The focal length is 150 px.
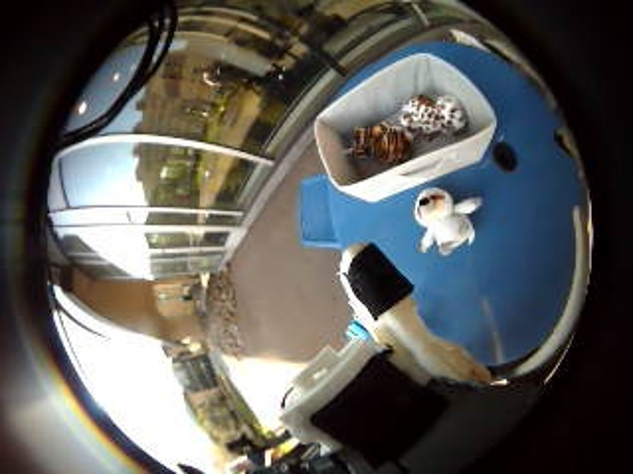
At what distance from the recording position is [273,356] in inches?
89.37

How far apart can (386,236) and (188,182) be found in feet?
7.24

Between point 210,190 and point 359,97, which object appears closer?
point 359,97

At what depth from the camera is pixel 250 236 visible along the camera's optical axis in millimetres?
2708

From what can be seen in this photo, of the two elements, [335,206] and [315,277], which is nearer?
[335,206]

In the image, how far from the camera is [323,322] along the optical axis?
1.49 m

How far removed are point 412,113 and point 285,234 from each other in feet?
5.95

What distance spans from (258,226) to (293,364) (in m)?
2.35

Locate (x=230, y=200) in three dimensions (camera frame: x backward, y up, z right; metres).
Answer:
(-2.135, 0.513, -1.328)

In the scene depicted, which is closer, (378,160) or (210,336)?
(378,160)

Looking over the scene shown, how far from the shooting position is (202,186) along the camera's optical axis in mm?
1662

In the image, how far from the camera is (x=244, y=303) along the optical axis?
3052mm

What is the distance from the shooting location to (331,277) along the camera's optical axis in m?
1.44

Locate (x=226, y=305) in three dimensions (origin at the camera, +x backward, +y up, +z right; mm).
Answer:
(-3874, -2175, -2692)

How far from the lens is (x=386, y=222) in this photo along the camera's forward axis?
1.260 feet

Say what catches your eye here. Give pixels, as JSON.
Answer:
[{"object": "pale grey fabric container", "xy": [368, 176]}]

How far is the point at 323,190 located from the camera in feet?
3.11

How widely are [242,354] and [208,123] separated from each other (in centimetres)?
561.6
